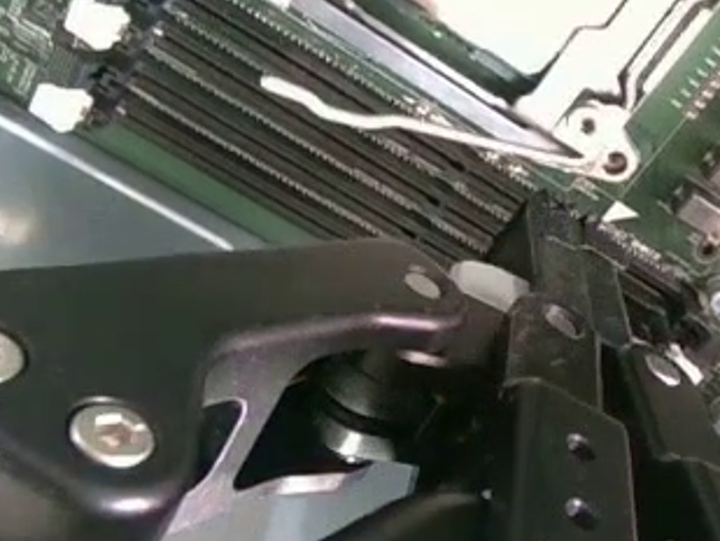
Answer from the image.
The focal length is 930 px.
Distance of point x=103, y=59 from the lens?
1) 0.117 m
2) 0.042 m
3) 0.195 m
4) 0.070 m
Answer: 3) 0.195 m
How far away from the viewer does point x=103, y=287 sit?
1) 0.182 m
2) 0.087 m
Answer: 2) 0.087 m
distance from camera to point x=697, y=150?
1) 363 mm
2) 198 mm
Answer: 2) 198 mm
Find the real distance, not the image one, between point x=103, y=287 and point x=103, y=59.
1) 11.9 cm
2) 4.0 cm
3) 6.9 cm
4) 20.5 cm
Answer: 1) 11.9 cm
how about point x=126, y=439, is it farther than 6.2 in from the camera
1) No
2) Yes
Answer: 1) No
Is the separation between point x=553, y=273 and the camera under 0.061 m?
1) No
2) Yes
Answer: 1) No
